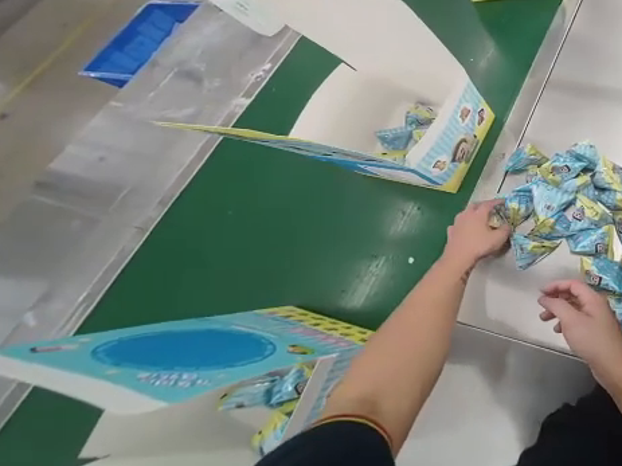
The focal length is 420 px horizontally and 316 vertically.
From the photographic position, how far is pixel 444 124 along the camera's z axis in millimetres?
557

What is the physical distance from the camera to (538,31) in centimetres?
66.8

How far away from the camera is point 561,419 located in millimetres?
465

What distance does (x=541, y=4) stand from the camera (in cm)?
66.1

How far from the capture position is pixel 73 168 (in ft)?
4.564

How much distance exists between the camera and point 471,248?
1.690 feet

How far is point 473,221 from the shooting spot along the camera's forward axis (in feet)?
1.827

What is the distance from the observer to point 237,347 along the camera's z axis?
1.825ft

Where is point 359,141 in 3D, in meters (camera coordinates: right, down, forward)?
(0.065, -0.204, 0.777)

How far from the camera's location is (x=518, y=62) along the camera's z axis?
2.272ft
